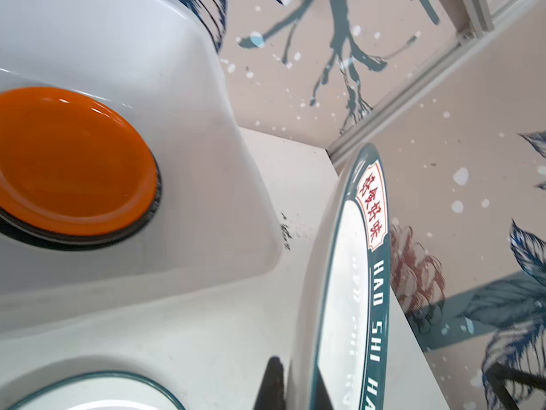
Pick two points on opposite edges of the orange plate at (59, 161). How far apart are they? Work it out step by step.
Actual size ≈ 13.6 cm
Edge pixels: (34, 226), (87, 96)
Size in pixels = √((87 − 34)² + (226 − 96)²) = 140 px
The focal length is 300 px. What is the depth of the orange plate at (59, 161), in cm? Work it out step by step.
Distance from the camera = focal length × actual size / size in pixels = 300 × 13.6 / 140 = 29.1 cm
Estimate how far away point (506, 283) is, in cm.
58.2
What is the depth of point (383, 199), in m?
0.185
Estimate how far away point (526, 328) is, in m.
0.560
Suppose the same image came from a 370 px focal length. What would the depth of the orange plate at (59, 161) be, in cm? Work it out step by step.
Distance from the camera = focal length × actual size / size in pixels = 370 × 13.6 / 140 = 35.9 cm
